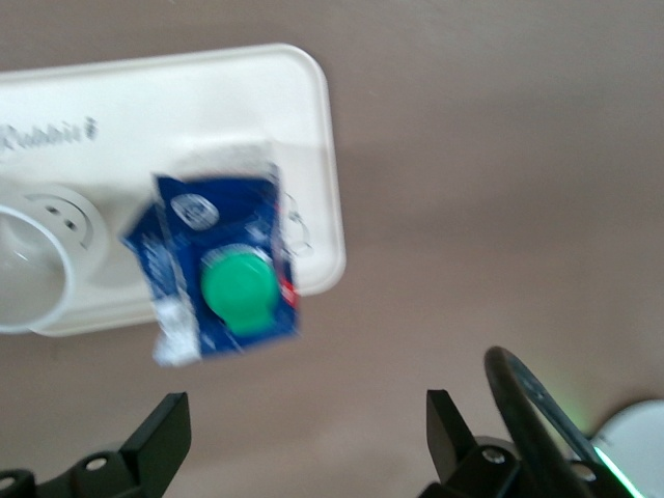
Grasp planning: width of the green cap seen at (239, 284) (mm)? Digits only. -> 38
